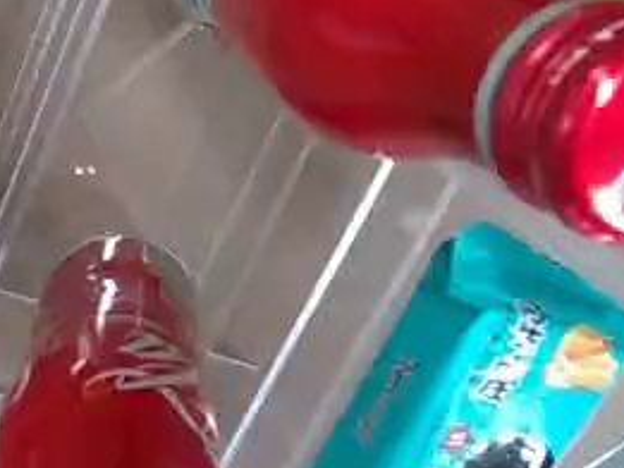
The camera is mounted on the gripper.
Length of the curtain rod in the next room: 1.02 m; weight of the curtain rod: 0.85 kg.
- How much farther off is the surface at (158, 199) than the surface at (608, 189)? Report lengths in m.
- 0.260 metres.
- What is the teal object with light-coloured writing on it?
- A packaged snack
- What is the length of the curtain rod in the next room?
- The curtain rod is 1.02 m long.
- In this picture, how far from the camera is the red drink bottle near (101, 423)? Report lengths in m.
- 0.154 metres.
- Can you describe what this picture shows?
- It is a close-up view of two red bottles and a teal package with a food picture on it, in or around clear plastic containers above a grey-brown tiled surface.
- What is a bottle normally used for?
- Holding liquids
